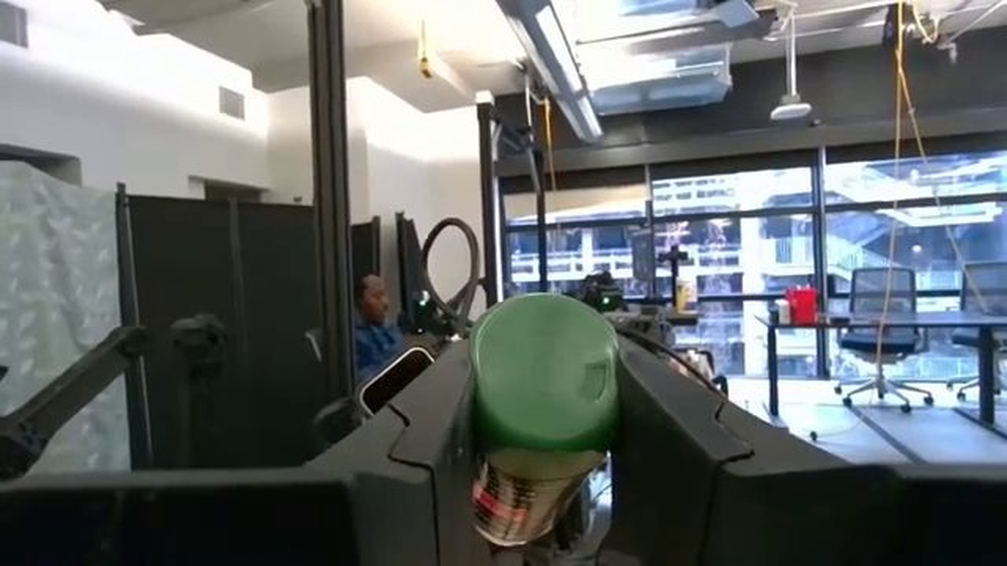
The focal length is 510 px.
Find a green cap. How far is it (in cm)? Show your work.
Location: (543, 343)
Edge pixels: (544, 294), (544, 450)
Size in the image = 450 − 294 = 156 px
True size ≈ 2.9 cm
Distance from the camera = focal length × true size / size in the image = 510 × 2.9 / 156 = 9.5 cm
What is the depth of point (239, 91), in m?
4.18
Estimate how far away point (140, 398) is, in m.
2.48
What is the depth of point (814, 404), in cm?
432.5
